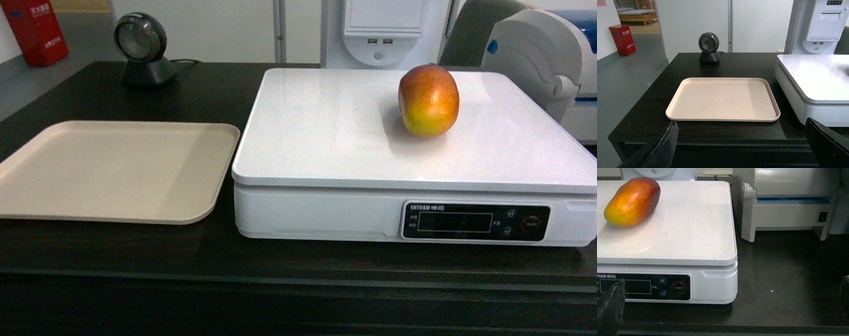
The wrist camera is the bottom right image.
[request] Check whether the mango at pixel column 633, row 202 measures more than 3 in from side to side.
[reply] No.
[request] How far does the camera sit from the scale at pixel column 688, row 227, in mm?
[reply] About 401 mm.
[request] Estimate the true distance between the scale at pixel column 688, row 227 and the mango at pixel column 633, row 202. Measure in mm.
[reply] About 88 mm.
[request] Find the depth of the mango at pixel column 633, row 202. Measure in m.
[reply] About 0.377 m.
